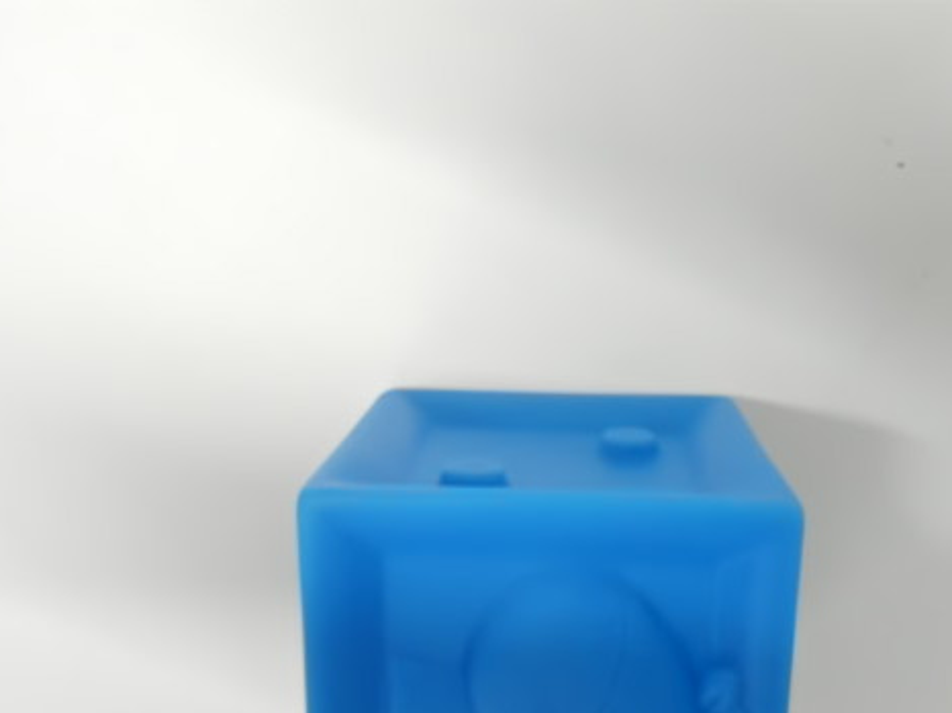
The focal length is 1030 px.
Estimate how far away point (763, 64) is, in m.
0.146
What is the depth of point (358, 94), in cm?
14.8
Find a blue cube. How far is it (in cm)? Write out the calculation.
Pixel: (548, 581)
Opposite edges: (308, 650), (790, 661)
Span in pixels = √((790 - 308)² + (661 - 650)²) = 482 px
True span ≈ 5.4 cm
Depth = focal length × true span / span in pixels = 1030 × 5.4 / 482 = 11.5 cm
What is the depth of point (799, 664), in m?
0.171
